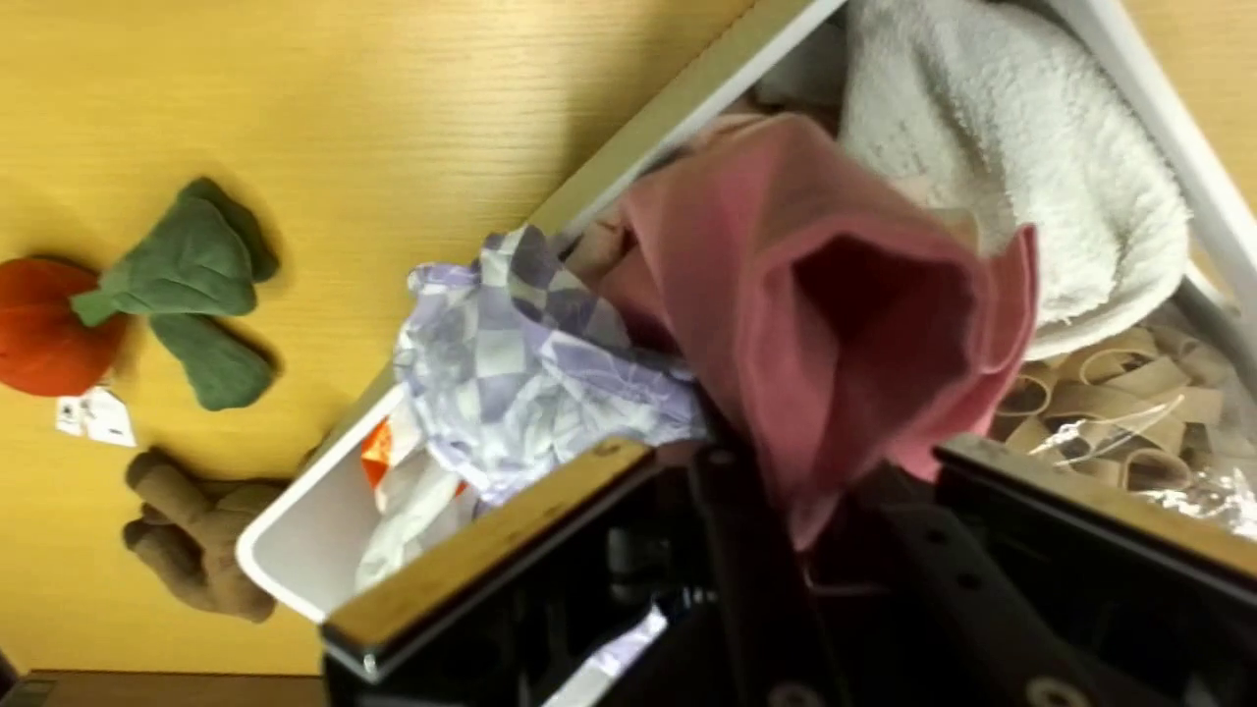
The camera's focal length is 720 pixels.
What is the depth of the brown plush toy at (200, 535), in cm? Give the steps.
Physical size ≈ 8.5 cm
Endpoints: (182, 601), (216, 482)
Size in the image = sqrt((216 - 182)^2 + (601 - 482)^2) = 124 px
Depth = focal length * physical size / size in the image = 720 * 8.5 / 124 = 49.4 cm
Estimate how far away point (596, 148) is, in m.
0.372
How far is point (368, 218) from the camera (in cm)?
40.6
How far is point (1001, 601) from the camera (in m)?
0.082
